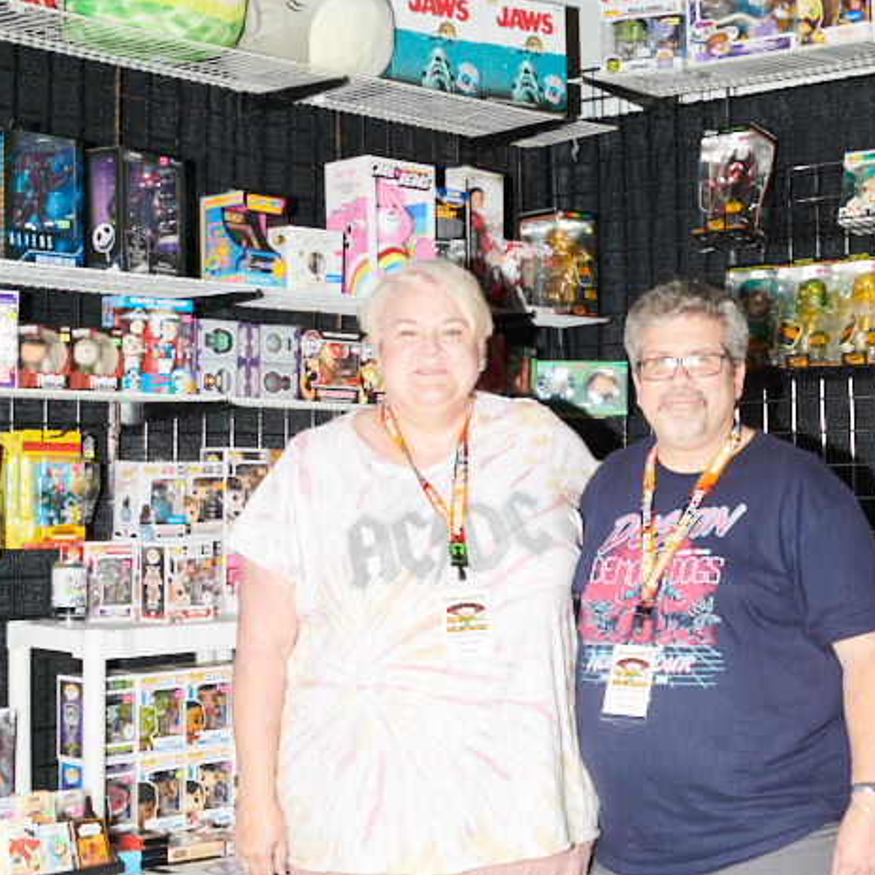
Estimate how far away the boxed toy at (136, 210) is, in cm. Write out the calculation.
Endpoints: (134, 149), (134, 272)
Actual size ~ 24.9 cm
Apparent size = 272 - 149 = 123 px
Focal length ~ 1610 px
Depth = focal length * actual size / apparent size = 1610 * 24.9 / 123 = 325.9 cm
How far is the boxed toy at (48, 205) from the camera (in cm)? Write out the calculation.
Endpoints: (42, 133), (42, 263)
Actual size ~ 25.3 cm
Apparent size = 263 - 133 = 130 px
Depth = focal length * actual size / apparent size = 1610 * 25.3 / 130 = 313.3 cm
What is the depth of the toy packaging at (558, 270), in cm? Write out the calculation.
Endpoints: (566, 211), (566, 315)
Actual size ~ 25.9 cm
Apparent size = 315 - 211 = 104 px
Depth = focal length * actual size / apparent size = 1610 * 25.9 / 104 = 401.0 cm
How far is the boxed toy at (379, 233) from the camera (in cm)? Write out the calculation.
Endpoints: (361, 156), (361, 295)
Actual size ~ 31.9 cm
Apparent size = 295 - 156 = 139 px
Depth = focal length * actual size / apparent size = 1610 * 31.9 / 139 = 369.5 cm
